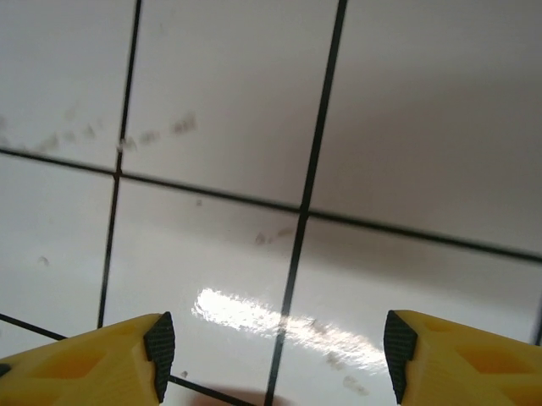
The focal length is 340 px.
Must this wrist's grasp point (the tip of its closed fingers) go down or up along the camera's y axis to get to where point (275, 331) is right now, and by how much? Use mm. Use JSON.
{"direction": "down", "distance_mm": 25}

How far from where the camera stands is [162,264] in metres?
0.171

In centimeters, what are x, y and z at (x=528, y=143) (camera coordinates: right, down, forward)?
(9.8, -2.4, 12.6)

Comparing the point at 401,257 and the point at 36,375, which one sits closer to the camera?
the point at 36,375

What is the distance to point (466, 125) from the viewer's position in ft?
0.430

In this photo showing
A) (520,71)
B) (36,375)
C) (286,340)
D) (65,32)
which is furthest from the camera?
(65,32)

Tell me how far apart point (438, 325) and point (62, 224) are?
19.0 cm

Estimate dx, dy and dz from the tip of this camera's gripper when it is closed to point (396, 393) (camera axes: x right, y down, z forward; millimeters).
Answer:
(30, 14, -8)

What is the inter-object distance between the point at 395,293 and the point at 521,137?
0.078 meters

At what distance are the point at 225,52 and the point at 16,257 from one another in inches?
6.68

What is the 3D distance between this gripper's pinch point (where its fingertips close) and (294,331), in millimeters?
67

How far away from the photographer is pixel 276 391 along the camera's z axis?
15.9 centimetres

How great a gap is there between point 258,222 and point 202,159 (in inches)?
1.61

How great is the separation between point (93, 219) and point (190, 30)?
0.360 feet

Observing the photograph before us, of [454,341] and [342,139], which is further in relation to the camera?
[342,139]

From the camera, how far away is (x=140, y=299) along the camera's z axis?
6.91 inches

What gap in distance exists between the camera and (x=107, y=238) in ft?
0.585

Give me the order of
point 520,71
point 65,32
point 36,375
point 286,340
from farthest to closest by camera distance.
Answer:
point 65,32 > point 286,340 > point 520,71 > point 36,375

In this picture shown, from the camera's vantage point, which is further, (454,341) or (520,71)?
(520,71)

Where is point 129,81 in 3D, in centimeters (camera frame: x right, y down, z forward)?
(-7.1, -6.3, 16.8)

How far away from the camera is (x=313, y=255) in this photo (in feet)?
0.493

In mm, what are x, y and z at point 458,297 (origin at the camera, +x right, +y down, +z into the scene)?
(77, 37, 136)

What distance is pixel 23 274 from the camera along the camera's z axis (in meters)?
0.195

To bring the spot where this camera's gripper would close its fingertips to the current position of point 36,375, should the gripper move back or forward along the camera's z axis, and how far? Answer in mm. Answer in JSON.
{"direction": "back", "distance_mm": 32}

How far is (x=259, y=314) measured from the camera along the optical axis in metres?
0.159

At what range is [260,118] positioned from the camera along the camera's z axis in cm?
15.2

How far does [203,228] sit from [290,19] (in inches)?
4.07
